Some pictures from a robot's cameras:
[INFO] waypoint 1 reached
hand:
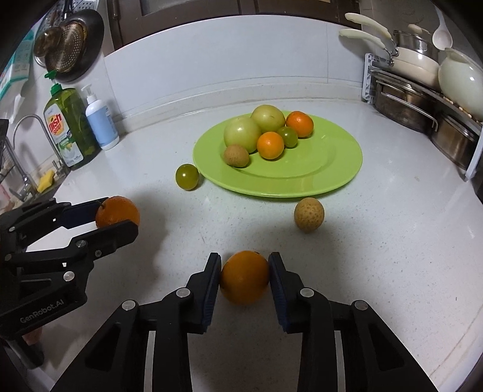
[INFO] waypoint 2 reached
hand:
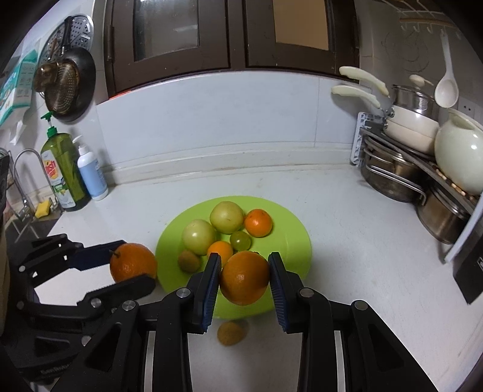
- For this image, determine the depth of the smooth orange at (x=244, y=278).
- Approximately 0.098 meters.
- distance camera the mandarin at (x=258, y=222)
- That's 0.257 meters.
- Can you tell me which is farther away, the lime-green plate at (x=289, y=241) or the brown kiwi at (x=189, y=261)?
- It would be the lime-green plate.
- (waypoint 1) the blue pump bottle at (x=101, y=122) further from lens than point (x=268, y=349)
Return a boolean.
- true
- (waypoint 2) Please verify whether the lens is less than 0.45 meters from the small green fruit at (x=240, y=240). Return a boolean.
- true
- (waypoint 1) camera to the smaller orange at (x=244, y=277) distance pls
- The depth is 0.098 meters.
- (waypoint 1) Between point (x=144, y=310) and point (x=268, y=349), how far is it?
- Roughly 0.078 meters in a straight line.
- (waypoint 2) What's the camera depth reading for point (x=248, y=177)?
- That's 0.431 meters.
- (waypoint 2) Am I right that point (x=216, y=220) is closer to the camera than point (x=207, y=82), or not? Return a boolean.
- true
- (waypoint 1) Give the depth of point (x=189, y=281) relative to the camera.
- About 0.088 meters.
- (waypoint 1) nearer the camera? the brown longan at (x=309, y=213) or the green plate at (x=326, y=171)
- Should be the brown longan.
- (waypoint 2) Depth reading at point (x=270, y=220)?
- Somewhere near 0.264 meters.
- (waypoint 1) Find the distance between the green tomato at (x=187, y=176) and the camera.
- Looks like 0.188 meters.
